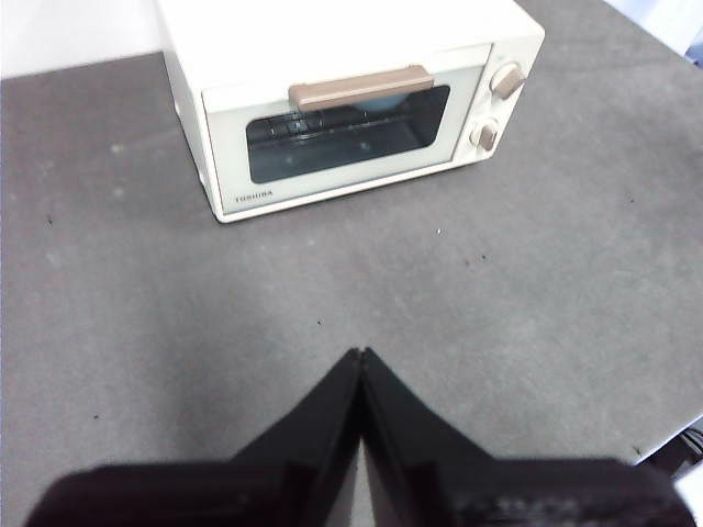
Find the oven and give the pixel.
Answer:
[352,104]

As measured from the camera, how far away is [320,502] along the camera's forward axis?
0.076 meters

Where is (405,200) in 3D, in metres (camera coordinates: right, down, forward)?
(0.058, -0.081, 0.629)

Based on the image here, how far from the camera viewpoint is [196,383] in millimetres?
466

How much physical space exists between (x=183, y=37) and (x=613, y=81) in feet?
2.299

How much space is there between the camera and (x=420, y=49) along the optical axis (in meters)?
0.465

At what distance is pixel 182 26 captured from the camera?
1.461ft

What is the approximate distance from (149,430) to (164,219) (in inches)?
9.48

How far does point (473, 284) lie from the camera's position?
1.858ft

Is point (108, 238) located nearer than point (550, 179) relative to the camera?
Yes

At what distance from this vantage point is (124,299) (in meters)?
0.508

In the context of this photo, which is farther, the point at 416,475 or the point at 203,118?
the point at 203,118

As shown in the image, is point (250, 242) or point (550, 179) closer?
point (250, 242)

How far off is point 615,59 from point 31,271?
3.048 feet

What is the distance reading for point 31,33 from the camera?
25.15 inches

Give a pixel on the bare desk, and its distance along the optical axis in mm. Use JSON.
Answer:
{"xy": [132, 329], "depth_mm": 490}

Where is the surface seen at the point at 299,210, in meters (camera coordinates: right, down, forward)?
(-0.073, -0.065, 0.601)

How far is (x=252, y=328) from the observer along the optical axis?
505mm

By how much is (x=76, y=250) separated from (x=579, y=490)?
58.1 cm
